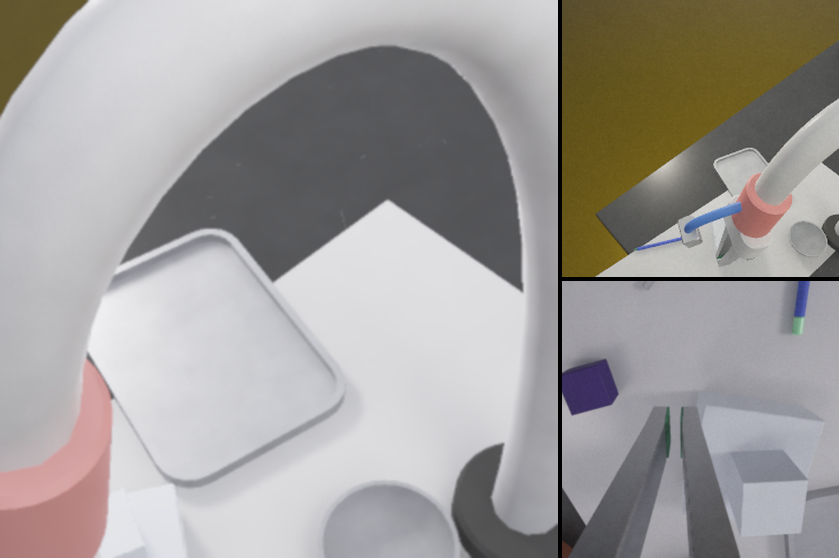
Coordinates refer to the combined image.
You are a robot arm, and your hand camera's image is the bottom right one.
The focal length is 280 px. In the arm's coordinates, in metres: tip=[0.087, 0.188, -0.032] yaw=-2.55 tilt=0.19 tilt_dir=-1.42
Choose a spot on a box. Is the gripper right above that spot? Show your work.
Box: pixel (754, 432)
Spot straight below the gripper: (674, 394)
Error right in the image ≈ 0.055 m
Error up in the image ≈ -0.017 m
Image right, in the arm's axes = (cos(yaw), sin(yaw)) = (cos(-2.55), sin(-2.55)) = (-0.830, -0.558)
Image up, in the arm's axes = (-sin(yaw), cos(yaw)) = (0.558, -0.830)
Move = error right × image right + error up × image up = 0.055 × (-0.830, -0.558) + (-0.017) × (0.558, -0.830) = (-0.055, -0.017) m
Goal = tip + move = (0.087, 0.188) + (-0.055, -0.017) = (0.032, 0.171) m
Distance to move = √((-0.055)² + (-0.017)²) = 0.058 m
Lined up (within 0.02 m)? 0.058 ≥ 0.02, so no
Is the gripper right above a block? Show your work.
Block: pixel (588, 386)
Spot straight below the gripper: (674, 394)
Error right in the image ≈ -0.057 m
Error up in the image ≈ 0.014 m
Image right, in the arm's axes = (cos(yaw), sin(yaw)) = (cos(-2.55), sin(-2.55)) = (-0.830, -0.558)
Image up, in the arm's axes = (-sin(yaw), cos(yaw)) = (0.558, -0.830)
Move = error right × image right + error up × image up = -0.057 × (-0.830, -0.558) + 0.014 × (0.558, -0.830) = (0.055, 0.020) m
Goal = tip + move = (0.087, 0.188) + (0.055, 0.020) = (0.142, 0.208) m
Distance to move = √(0.055² + 0.020²) = 0.059 m
Lined up (within 0.02 m)? 0.059 ≥ 0.02, so no
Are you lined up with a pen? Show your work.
Pen: pixel (804, 281)
Spot straight below the gripper: (674, 394)
Error right in the image ≈ 0.090 m
Error up in the image ≈ 0.083 m
Image right, in the arm's axes = (cos(yaw), sin(yaw)) = (cos(-2.55), sin(-2.55)) = (-0.830, -0.558)
Image up, in the arm's axes = (-sin(yaw), cos(yaw)) = (0.558, -0.830)
Move = error right × image right + error up × image up = 0.090 × (-0.830, -0.558) + 0.083 × (0.558, -0.830) = (-0.028, -0.119) m
Goal = tip + move = (0.087, 0.188) + (-0.028, -0.119) = (0.059, 0.069) m
Distance to move = √((-0.028)² + (-0.119)²) = 0.122 m
Lined up (within 0.02 m)? 0.122 ≥ 0.02, so no
